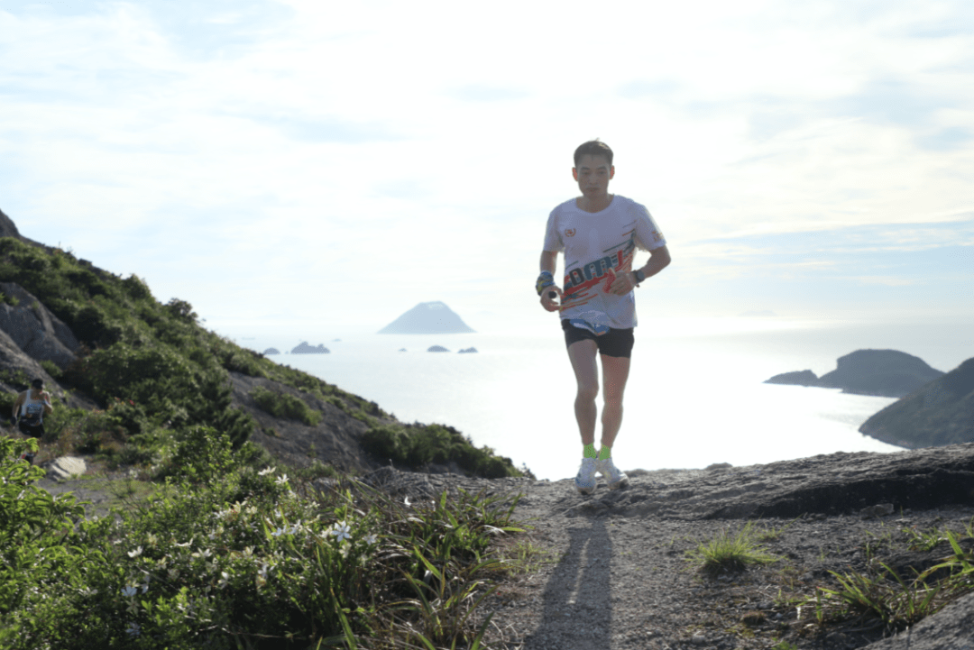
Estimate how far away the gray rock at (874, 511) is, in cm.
315.6
